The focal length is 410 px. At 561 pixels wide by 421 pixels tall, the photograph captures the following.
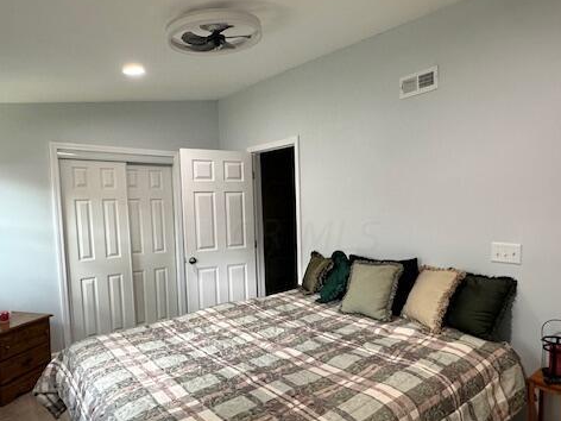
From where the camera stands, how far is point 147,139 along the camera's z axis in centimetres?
422

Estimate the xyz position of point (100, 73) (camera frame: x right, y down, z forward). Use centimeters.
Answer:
(-130, -99, 314)

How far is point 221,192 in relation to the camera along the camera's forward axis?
13.2ft

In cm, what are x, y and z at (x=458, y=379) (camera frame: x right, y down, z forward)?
(79, 76, 174)

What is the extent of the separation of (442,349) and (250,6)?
6.81 ft

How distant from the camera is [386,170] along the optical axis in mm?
2898

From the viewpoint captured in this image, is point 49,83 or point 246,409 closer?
point 246,409

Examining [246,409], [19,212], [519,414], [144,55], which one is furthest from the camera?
[19,212]

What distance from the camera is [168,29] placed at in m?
2.31

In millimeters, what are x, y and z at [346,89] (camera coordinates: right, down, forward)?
(512, -919, 3180)

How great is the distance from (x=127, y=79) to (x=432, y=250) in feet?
8.67

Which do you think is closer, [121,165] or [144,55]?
[144,55]

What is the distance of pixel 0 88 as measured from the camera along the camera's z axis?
323cm

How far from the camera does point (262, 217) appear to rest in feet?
14.6

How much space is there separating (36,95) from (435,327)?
350cm

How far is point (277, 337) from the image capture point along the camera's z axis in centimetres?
227

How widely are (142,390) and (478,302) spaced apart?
175 centimetres

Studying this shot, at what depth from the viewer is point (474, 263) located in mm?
2388

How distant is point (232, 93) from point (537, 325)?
11.3 ft

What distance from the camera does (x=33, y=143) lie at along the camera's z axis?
3696mm

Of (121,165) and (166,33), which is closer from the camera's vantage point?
(166,33)

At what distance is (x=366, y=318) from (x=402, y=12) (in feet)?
6.30

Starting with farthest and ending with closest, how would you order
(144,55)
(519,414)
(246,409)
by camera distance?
(144,55) > (519,414) > (246,409)
